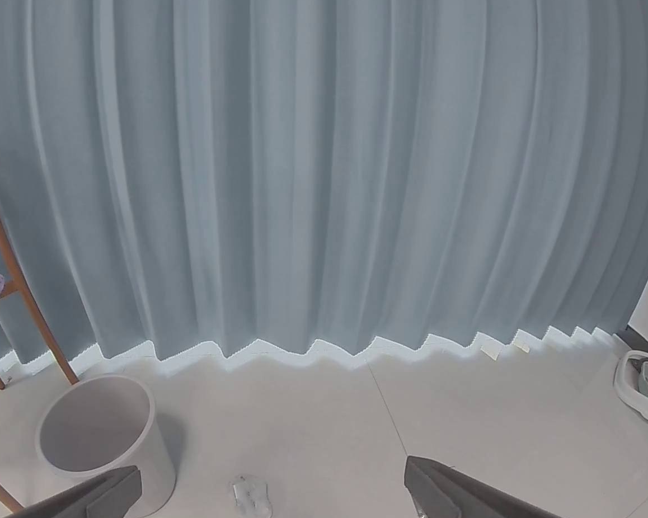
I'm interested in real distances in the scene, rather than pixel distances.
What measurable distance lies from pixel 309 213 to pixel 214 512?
2.270 feet

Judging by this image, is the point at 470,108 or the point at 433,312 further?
the point at 433,312

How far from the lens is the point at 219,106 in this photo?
578 mm

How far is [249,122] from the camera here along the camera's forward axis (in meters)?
0.663

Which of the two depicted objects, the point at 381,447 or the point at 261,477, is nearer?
the point at 261,477

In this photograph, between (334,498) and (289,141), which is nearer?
(334,498)

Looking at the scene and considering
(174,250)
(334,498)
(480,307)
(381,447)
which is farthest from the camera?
(480,307)

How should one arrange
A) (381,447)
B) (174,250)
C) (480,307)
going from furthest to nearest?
(480,307) → (174,250) → (381,447)

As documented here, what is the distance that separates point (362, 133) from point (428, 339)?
2.371ft

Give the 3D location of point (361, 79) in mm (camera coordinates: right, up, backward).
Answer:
(92, 407, -629)

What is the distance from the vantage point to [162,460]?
1.278ft

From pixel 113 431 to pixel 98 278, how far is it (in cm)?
43.0

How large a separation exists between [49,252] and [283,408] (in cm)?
82.0

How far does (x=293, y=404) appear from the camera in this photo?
69.8cm

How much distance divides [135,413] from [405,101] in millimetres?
909

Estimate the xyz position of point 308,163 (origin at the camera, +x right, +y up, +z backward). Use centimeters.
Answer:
(-3.2, 21.6, -65.6)

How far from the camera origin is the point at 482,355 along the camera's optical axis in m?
0.941

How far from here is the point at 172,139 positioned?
0.642 metres

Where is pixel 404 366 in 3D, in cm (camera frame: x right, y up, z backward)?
(26.6, -33.0, -87.1)

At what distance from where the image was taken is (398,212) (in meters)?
0.769

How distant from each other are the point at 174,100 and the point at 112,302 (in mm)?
582

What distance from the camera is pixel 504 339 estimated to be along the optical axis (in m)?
0.953

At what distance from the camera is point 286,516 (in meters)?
0.415
